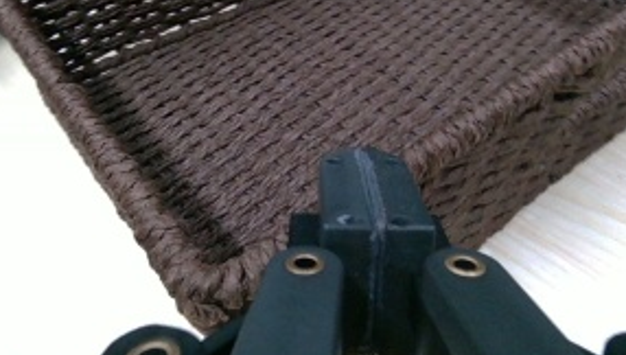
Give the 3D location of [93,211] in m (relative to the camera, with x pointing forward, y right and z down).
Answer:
(0.261, -0.121, 0.018)

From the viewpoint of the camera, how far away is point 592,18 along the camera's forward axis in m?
0.35

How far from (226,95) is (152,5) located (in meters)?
0.09

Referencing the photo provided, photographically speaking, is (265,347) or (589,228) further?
(589,228)

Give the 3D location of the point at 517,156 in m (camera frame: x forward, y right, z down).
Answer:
(0.190, 0.082, -0.008)

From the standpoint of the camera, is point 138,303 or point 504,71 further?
point 504,71

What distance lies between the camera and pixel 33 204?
26.5 centimetres

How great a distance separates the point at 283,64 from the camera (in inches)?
12.79

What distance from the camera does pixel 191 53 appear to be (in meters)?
0.34

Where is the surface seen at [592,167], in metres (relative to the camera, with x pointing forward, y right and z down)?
(0.270, 0.159, -0.006)

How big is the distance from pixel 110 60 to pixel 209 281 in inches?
11.04

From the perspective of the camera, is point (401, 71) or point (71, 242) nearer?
point (71, 242)

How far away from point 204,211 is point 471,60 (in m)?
0.20

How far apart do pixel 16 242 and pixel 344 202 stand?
0.23m

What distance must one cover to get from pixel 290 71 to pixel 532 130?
0.587 feet

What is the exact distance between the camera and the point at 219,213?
0.811 feet

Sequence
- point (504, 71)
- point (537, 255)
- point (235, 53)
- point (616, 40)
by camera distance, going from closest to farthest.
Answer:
point (616, 40)
point (537, 255)
point (504, 71)
point (235, 53)

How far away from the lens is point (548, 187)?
0.26 metres

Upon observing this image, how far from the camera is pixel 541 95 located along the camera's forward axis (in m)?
0.17

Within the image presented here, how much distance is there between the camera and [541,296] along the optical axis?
0.22 m

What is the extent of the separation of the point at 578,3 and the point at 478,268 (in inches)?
14.74

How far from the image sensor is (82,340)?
0.22 meters

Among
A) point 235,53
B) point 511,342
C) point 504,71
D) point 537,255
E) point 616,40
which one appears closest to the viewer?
point 511,342
